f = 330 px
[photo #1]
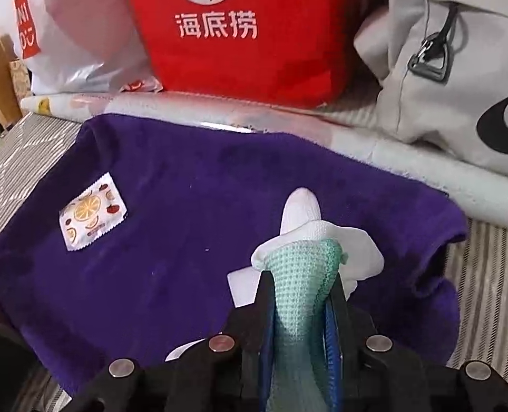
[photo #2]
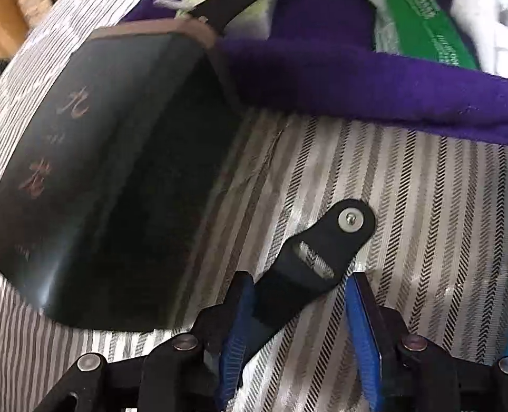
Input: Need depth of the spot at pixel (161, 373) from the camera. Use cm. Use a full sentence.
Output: The spot at pixel (161, 373) sits 6.7 centimetres from the camera.
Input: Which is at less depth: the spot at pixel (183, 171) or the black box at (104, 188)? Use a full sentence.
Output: Checking the spot at pixel (183, 171) against the black box at (104, 188), the one with less depth is the black box at (104, 188).
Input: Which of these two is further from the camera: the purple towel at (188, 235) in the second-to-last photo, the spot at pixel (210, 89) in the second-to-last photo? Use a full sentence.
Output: Checking the purple towel at (188, 235) in the second-to-last photo against the spot at pixel (210, 89) in the second-to-last photo, the farther from the camera turns out to be the spot at pixel (210, 89) in the second-to-last photo.
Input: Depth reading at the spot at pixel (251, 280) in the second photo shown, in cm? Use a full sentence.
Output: The camera sees the spot at pixel (251, 280) in the second photo shown at a depth of 11.5 centimetres.
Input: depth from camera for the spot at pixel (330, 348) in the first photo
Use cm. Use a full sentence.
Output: The camera is separated from the spot at pixel (330, 348) in the first photo by 8.1 centimetres.
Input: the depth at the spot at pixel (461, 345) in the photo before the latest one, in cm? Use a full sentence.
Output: The range from the camera to the spot at pixel (461, 345) in the photo before the latest one is 16.0 centimetres.
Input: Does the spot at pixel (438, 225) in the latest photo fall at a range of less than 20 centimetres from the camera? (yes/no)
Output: yes
